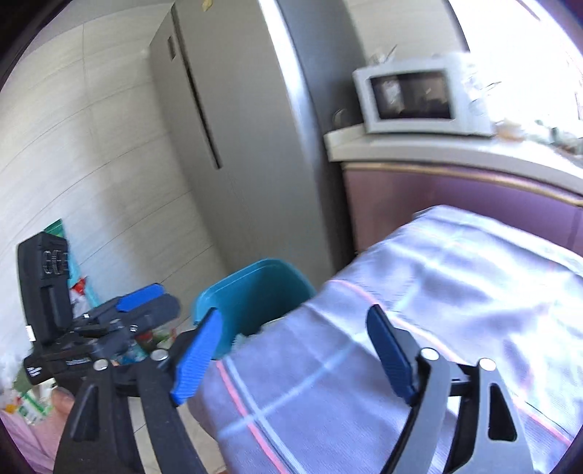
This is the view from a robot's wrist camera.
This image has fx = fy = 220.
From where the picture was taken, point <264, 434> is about 135mm away.
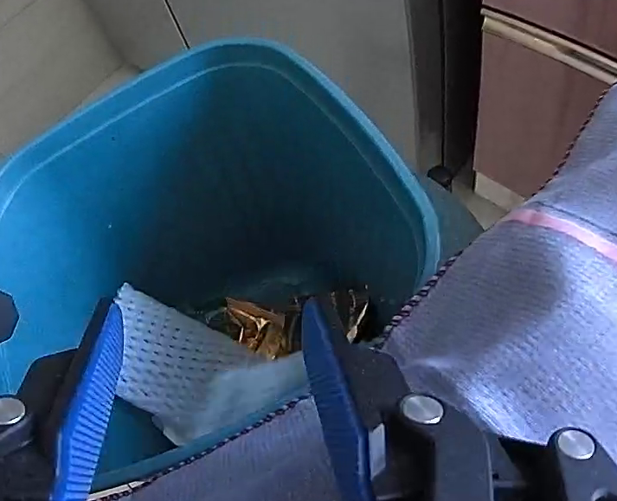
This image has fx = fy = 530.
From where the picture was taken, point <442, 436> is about 78mm away.
